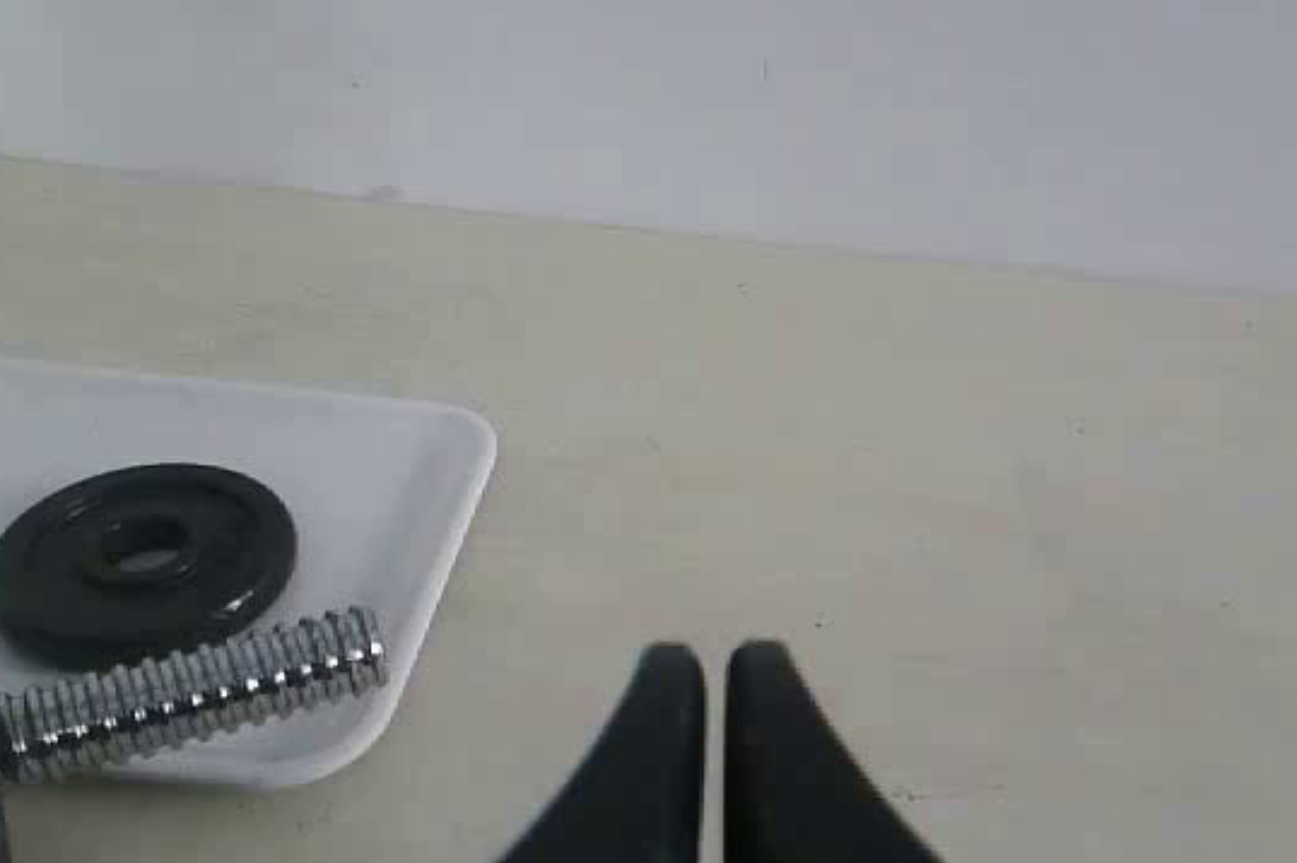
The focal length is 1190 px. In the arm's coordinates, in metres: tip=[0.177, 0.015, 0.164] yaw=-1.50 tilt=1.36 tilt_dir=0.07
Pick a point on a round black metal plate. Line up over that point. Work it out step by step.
Round black metal plate: at (141, 562)
Where the gripper would land: below the picture
Gap right in the picture ≈ -0.185 m
Gap up in the picture ≈ 0.226 m
Picture right, in the arm's axes = (cos(yaw), sin(yaw)) = (cos(-1.50), sin(-1.50)) = (0.071, -0.997)
Picture up, in the arm's axes = (-sin(yaw), cos(yaw)) = (0.997, 0.071)
Move = gap right · picture right + gap up · picture up = -0.185 · (0.071, -0.997) + 0.226 · (0.997, 0.071) = (0.212, 0.200) m
Goal = tip + move = (0.177, 0.015) + (0.212, 0.200) = (0.389, 0.215) m
Length of the move = √(0.212² + 0.200²) = 0.291 m
Already lined up (within 0.02 m)? 0.291 ≥ 0.02, so no
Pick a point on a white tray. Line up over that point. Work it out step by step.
White tray: at (382, 478)
Where the gripper would land: below the picture
Gap right in the picture ≈ -0.120 m
Gap up in the picture ≈ 0.285 m
Picture right, in the arm's axes = (cos(yaw), sin(yaw)) = (cos(-1.50), sin(-1.50)) = (0.071, -0.997)
Picture up, in the arm's axes = (-sin(yaw), cos(yaw)) = (0.997, 0.071)
Move = gap right · picture right + gap up · picture up = -0.120 · (0.071, -0.997) + 0.285 · (0.997, 0.071) = (0.276, 0.140) m
Goal = tip + move = (0.177, 0.015) + (0.276, 0.140) = (0.453, 0.155) m
Length of the move = √(0.276² + 0.140²) = 0.309 m
Already lined up (within 0.02 m)? 0.309 ≥ 0.02, so no
